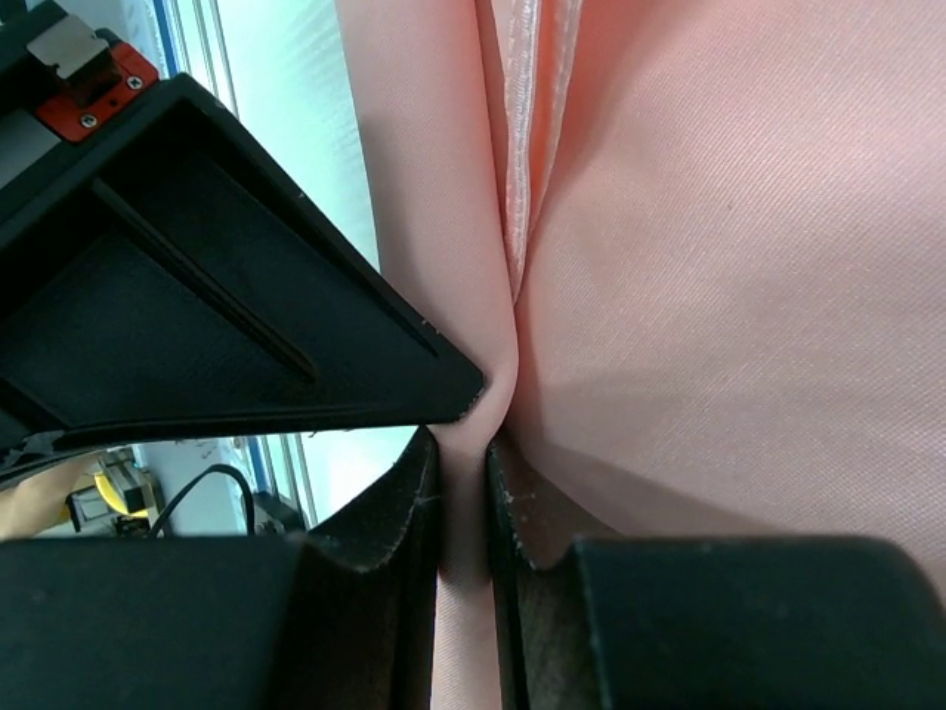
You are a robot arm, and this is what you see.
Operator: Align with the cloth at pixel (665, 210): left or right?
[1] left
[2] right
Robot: [2]
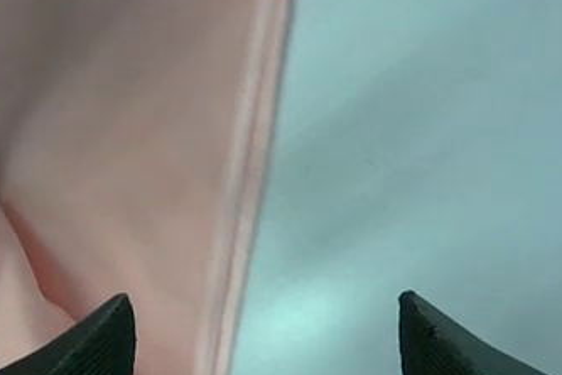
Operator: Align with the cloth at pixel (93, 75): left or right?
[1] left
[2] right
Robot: [1]
